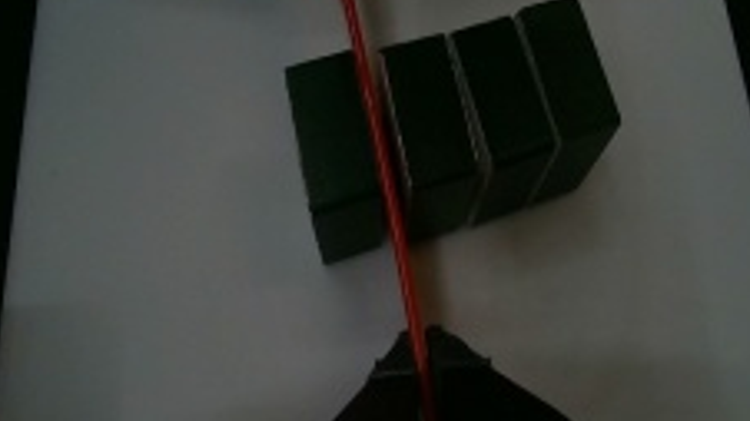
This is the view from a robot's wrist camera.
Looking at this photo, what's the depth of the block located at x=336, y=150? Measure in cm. 13.8 centimetres.
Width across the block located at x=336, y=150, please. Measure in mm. 18 millimetres.
